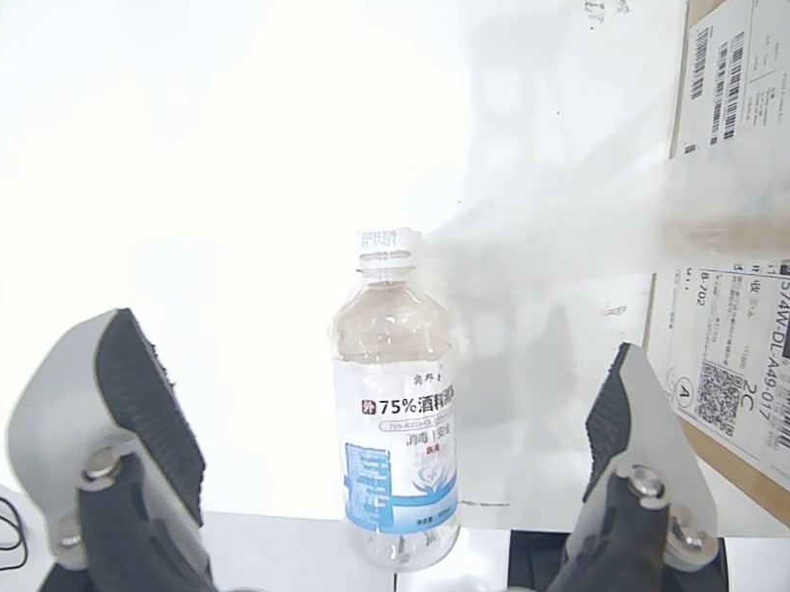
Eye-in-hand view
depth from camera for the bottle
Measure in inches.

The estimated depth of the bottle from the camera is 8.5 inches.

Determine the physical width of the white label at x=394, y=412. Measure in inches.

The physical width of the white label at x=394, y=412 comes out to 2.2 inches.

Give me a length estimate for the bottle. Measure in inches.

Based on the photo, the length of the bottle is estimated at 6.7 inches.

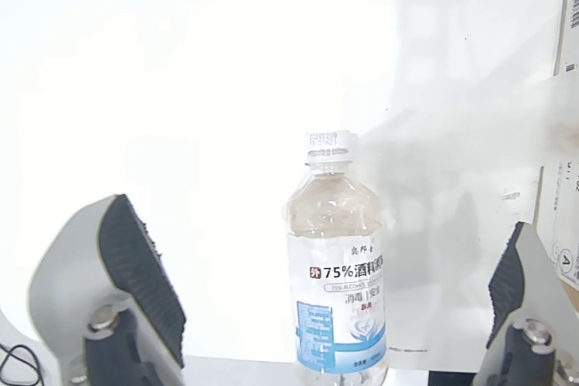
depth from camera for the bottle
Measure in inches.

The estimated depth of the bottle from the camera is 8.4 inches.

